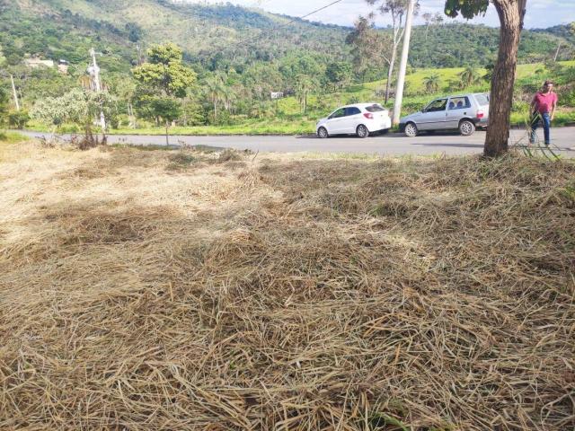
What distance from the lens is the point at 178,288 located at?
2.38 meters

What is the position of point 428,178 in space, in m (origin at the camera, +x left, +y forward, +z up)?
(-1.63, 4.17, 0.43)

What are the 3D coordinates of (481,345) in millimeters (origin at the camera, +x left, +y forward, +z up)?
(-950, 1765, -637)

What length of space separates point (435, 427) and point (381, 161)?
5.19 m

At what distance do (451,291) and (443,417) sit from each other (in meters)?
0.93

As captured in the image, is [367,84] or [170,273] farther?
[367,84]

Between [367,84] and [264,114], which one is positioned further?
[367,84]

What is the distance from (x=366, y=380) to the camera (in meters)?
1.57

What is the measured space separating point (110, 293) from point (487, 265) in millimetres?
2517

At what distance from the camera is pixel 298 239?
2965 mm

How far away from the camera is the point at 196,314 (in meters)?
2.15

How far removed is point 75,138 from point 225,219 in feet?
35.0

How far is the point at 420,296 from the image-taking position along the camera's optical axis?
83.0 inches

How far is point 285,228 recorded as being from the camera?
10.8ft

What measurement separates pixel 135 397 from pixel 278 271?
3.71 feet

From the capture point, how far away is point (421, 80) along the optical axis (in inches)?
1674

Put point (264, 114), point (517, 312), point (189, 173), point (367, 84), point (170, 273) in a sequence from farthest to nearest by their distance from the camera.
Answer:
point (367, 84)
point (264, 114)
point (189, 173)
point (170, 273)
point (517, 312)

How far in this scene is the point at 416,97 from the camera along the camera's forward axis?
33.2 metres

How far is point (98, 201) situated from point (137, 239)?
176cm

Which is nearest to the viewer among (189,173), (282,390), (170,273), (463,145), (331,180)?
(282,390)

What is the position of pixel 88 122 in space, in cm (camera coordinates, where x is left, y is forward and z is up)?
(711, 1286, 332)

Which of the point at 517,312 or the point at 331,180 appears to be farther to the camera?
the point at 331,180

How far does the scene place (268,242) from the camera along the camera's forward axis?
2.88 meters
